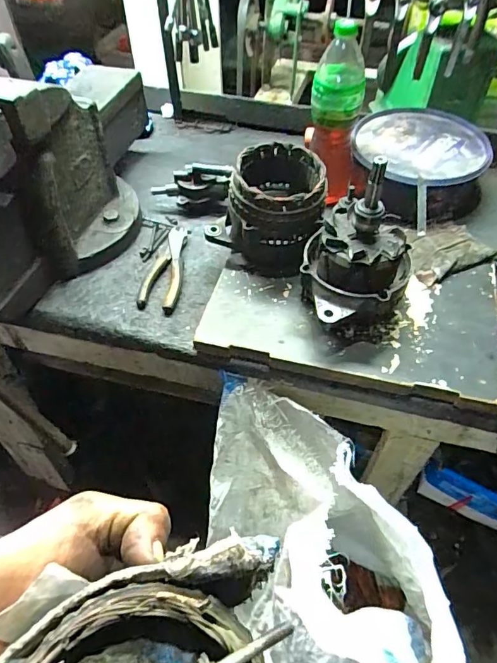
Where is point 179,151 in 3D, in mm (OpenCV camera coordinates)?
(-143, -372, 966)

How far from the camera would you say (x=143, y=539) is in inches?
8.80

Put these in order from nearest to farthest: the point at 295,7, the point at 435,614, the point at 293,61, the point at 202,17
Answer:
1. the point at 435,614
2. the point at 202,17
3. the point at 295,7
4. the point at 293,61

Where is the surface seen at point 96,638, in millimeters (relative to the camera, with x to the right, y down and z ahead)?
(-66, 133, 201)

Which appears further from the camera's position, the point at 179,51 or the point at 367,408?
the point at 179,51

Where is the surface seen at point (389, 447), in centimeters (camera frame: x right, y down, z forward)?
(21.0, 17.3, 68.9)

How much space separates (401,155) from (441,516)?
2.529ft

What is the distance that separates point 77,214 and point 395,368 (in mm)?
498

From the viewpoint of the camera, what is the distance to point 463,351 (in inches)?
23.04

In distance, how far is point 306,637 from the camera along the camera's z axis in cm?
68.0

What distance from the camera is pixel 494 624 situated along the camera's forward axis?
3.596 feet

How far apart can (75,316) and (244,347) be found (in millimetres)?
250

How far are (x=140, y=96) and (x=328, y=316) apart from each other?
0.571m

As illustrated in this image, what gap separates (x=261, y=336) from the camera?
60.6cm

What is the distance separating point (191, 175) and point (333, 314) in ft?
1.237

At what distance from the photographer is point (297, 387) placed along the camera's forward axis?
0.616 m

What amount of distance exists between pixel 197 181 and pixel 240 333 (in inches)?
12.10

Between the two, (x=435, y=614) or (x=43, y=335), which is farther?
(x=43, y=335)

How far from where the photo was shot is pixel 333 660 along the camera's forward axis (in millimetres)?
666

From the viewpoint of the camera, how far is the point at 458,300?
639 mm

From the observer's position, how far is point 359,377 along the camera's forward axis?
569mm

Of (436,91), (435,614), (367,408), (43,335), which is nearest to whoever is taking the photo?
(435,614)

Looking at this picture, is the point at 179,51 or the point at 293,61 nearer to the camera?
the point at 179,51
